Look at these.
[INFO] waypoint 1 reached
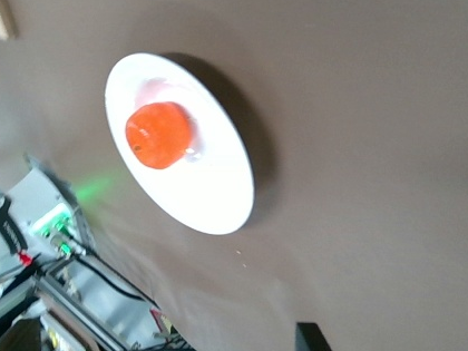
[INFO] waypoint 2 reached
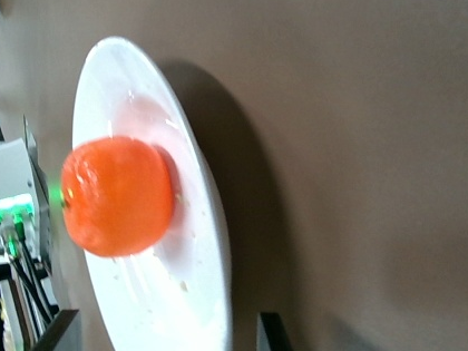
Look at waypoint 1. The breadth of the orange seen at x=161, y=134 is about 0.069 metres.
